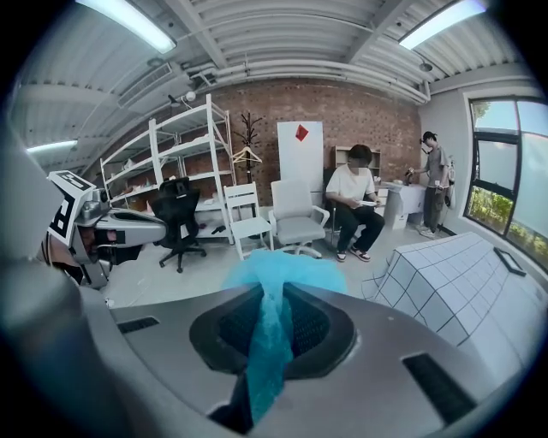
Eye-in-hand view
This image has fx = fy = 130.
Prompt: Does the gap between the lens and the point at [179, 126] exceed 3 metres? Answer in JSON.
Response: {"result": false}

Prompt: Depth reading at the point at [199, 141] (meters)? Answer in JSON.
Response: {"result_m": 1.29}

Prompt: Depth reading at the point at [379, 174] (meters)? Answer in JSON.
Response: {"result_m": 1.82}

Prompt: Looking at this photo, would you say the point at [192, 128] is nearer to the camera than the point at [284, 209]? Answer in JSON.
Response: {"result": false}

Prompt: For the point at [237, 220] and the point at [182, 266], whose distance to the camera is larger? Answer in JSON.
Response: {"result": "point at [237, 220]"}

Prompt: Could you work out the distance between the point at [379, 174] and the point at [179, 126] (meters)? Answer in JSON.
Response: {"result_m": 3.33}

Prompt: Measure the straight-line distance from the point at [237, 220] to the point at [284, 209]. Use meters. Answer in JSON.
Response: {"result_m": 1.15}

